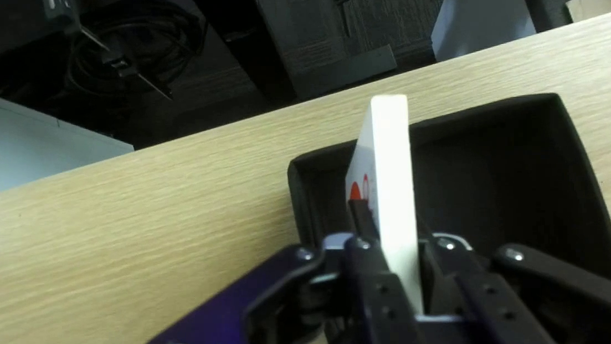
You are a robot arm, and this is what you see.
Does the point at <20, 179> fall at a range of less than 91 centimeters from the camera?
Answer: yes
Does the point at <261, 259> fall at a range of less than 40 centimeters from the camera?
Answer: yes
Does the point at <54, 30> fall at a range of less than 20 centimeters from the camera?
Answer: no
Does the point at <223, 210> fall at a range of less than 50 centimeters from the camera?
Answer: yes
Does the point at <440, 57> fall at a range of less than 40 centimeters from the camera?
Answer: no
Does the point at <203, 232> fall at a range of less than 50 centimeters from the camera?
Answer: yes
